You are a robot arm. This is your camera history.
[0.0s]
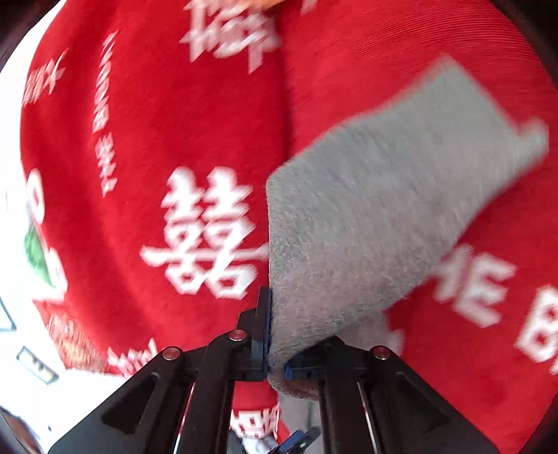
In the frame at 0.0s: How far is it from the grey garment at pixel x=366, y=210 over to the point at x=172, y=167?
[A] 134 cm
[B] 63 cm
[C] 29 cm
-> [C] 29 cm
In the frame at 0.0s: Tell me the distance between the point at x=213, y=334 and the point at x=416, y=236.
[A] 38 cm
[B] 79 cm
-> [A] 38 cm
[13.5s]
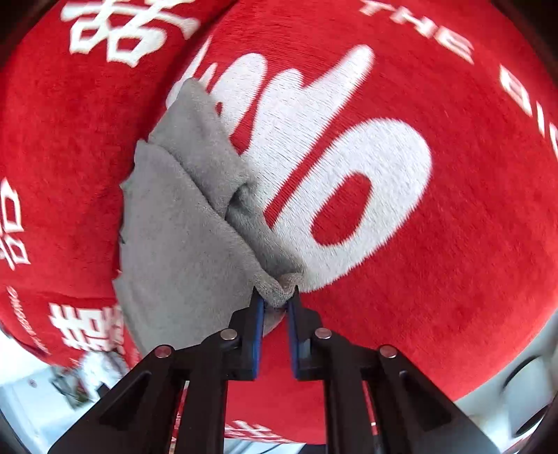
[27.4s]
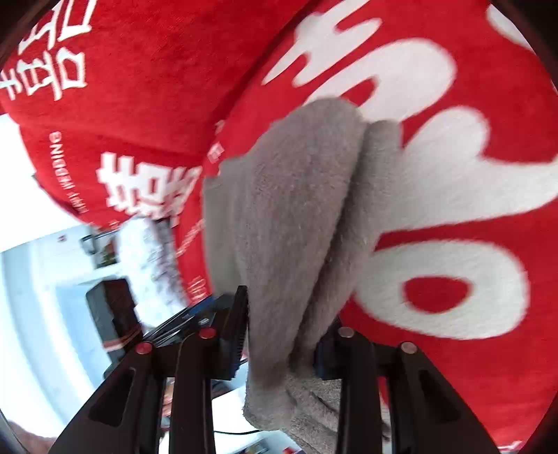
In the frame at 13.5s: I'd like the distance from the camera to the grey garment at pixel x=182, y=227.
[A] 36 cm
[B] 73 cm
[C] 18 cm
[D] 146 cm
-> [C] 18 cm
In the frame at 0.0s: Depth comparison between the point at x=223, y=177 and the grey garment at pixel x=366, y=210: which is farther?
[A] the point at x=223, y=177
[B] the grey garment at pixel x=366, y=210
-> [A] the point at x=223, y=177
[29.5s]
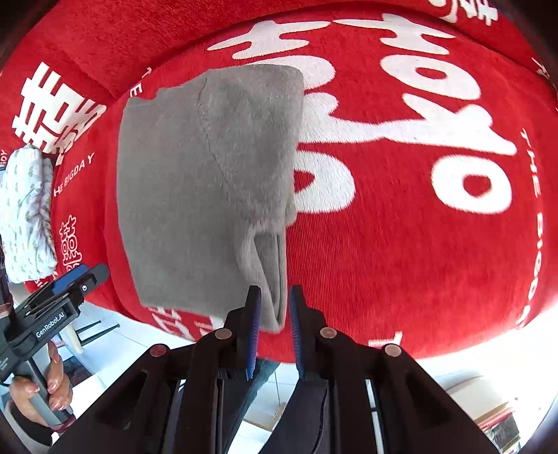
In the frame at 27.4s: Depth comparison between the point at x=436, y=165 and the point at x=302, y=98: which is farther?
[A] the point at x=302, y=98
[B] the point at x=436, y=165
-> [A] the point at x=302, y=98
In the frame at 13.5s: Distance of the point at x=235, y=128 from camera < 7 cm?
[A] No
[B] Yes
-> [A] No
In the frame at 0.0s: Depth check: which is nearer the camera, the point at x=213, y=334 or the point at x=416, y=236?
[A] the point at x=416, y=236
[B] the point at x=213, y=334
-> [A] the point at x=416, y=236
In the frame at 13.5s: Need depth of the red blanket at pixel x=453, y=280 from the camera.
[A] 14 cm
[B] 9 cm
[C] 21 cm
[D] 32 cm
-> [B] 9 cm
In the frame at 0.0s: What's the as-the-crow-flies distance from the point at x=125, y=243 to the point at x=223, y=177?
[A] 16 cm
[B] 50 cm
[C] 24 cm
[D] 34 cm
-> [C] 24 cm
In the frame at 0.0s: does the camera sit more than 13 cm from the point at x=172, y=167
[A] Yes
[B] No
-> [A] Yes
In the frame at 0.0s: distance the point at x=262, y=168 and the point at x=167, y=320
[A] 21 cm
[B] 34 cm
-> [B] 34 cm
